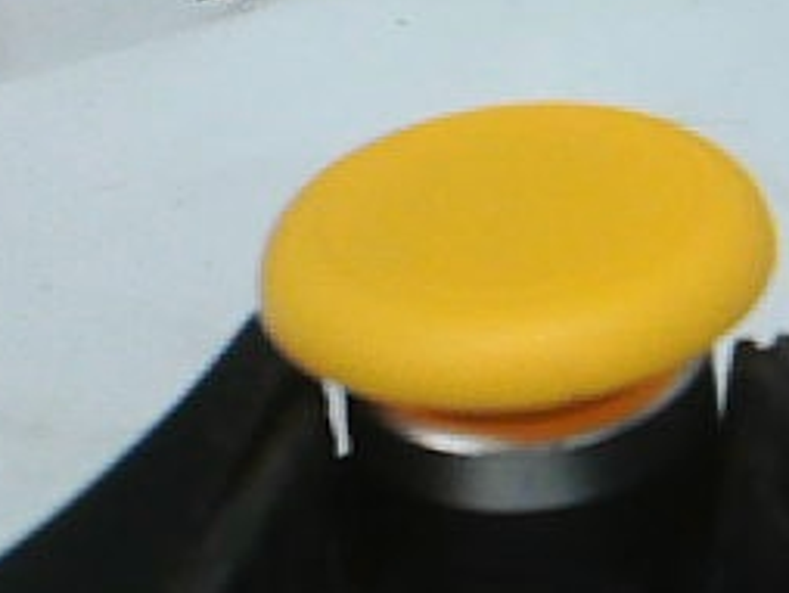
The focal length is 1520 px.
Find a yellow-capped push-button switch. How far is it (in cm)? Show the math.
Position in the image: (510, 256)
Edge pixels: (261, 291), (773, 227)
Apparent size = sqrt((773 - 261)**2 + (291 - 227)**2) = 516 px
Actual size ~ 3.6 cm
Depth = focal length * actual size / apparent size = 1520 * 3.6 / 516 = 10.6 cm
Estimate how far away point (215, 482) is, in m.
0.091
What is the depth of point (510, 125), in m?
0.121
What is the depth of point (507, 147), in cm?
11.8
